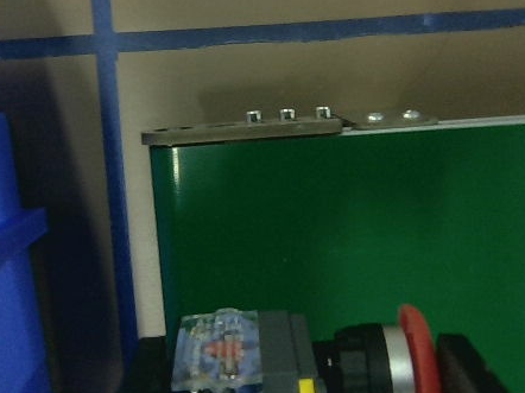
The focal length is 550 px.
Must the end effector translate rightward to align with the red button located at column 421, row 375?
yes
